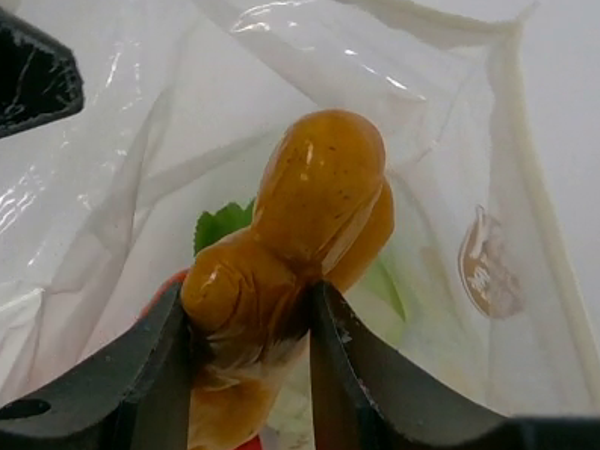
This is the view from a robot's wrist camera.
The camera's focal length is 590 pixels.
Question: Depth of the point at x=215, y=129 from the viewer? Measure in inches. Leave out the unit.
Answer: 14.4

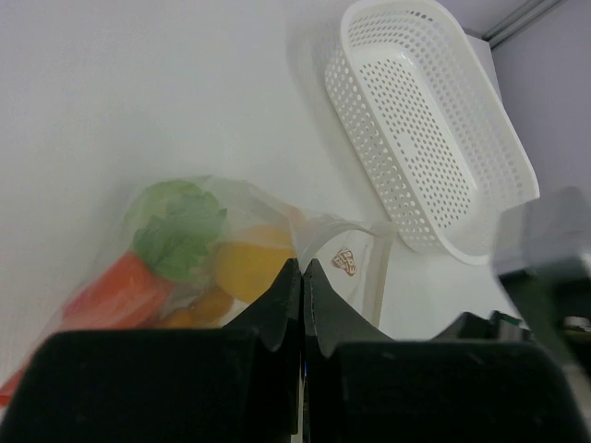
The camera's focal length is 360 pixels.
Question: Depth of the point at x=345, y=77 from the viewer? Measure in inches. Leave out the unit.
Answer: 16.6

